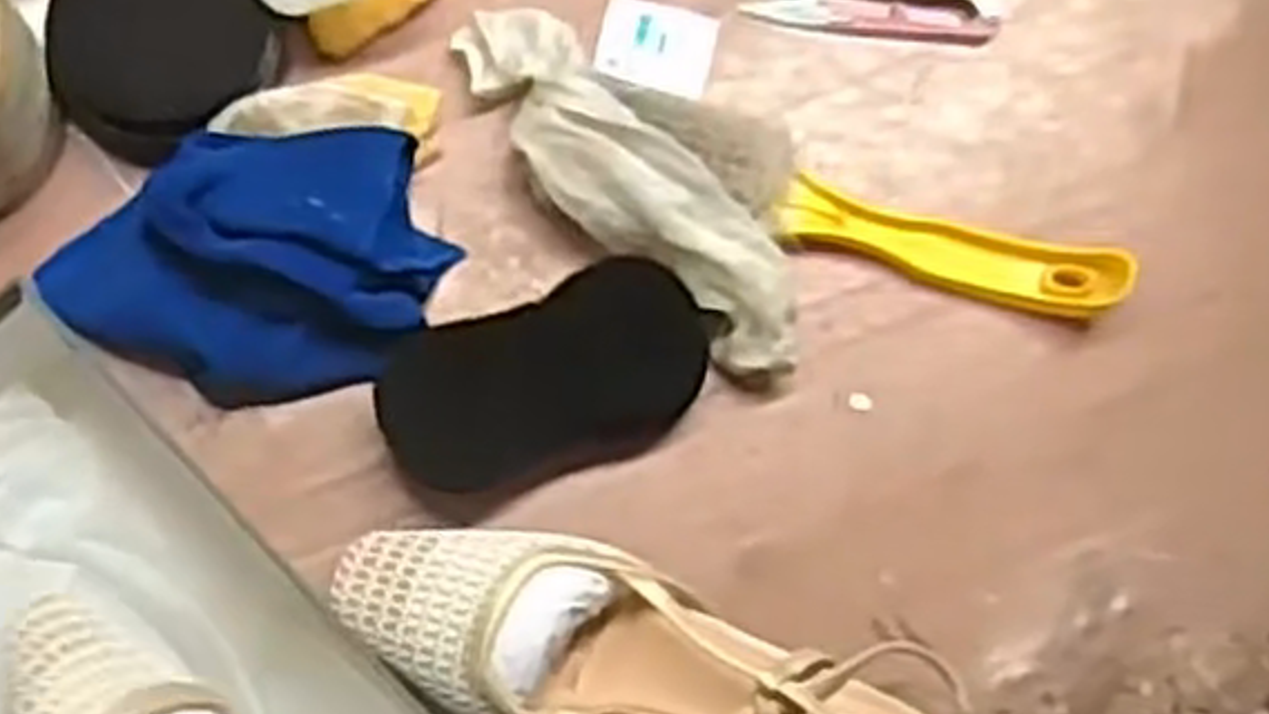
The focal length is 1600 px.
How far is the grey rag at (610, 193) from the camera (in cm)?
62.6
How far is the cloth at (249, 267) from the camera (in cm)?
62.3
